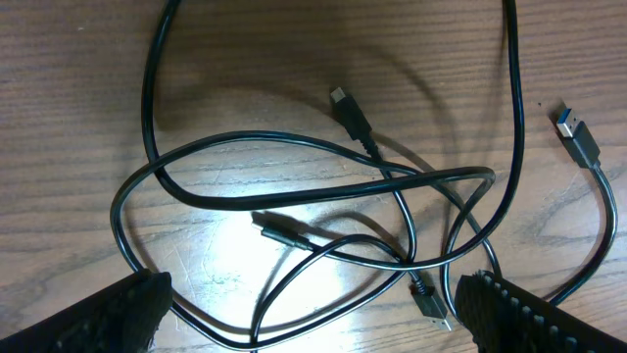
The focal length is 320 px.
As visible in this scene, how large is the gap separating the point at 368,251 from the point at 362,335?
59 millimetres

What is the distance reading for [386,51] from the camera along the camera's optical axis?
6.31 inches

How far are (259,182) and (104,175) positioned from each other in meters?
0.07

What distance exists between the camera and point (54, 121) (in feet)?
0.46

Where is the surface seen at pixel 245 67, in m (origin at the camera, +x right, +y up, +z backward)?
(-0.033, 0.052, -0.150)

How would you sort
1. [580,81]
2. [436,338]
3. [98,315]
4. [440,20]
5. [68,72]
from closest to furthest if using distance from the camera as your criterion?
[98,315] < [68,72] < [440,20] < [580,81] < [436,338]

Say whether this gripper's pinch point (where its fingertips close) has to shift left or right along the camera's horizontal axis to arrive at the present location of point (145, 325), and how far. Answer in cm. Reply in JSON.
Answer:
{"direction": "left", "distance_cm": 4.5}

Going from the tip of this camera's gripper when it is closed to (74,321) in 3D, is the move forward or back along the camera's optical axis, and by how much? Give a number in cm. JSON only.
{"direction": "back", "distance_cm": 3.3}

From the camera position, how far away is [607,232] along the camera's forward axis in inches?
8.44

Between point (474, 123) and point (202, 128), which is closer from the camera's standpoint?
point (202, 128)

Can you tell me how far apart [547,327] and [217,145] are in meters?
0.14

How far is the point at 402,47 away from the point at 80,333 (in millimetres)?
165

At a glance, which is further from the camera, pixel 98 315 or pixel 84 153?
pixel 84 153

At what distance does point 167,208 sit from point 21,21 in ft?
0.32

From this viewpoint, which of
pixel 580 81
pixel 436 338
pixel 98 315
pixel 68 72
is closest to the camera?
pixel 98 315

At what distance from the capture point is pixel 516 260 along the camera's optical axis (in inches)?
8.17

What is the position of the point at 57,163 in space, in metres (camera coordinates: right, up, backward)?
(-0.119, 0.006, -0.145)

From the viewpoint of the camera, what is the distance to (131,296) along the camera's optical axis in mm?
79

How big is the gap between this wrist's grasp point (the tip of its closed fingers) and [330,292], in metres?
0.10

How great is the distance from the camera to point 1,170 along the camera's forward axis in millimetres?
142

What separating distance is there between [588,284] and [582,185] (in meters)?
0.08

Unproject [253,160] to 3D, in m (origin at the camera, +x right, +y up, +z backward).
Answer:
(-0.032, 0.008, -0.161)

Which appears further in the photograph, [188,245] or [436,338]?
[436,338]

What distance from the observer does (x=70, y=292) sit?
16.0 cm

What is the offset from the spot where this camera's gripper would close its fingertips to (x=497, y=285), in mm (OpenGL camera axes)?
(48, 6, 14)

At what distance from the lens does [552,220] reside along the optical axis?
20.5cm

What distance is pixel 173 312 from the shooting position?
17.3 centimetres
